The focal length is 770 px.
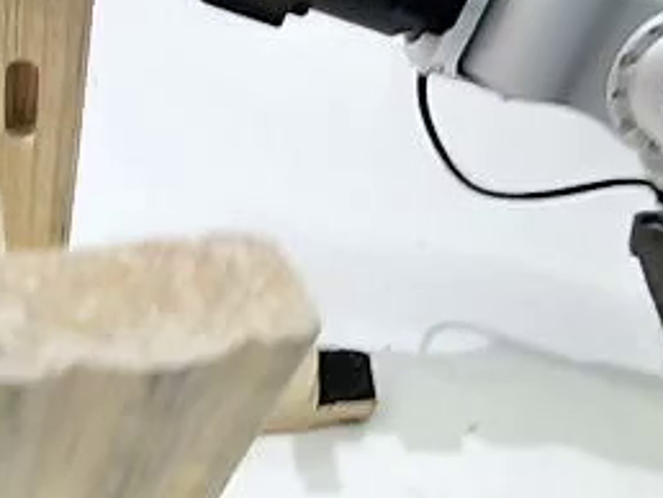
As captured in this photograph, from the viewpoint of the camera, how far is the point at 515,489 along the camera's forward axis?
1.113 feet

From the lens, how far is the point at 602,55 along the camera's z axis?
277 mm

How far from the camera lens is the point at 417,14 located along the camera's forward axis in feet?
0.899

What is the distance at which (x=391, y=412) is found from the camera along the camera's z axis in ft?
1.207

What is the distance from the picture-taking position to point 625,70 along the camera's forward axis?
0.275 metres

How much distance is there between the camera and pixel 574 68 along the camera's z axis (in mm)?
280

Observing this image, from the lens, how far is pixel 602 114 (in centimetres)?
28.9
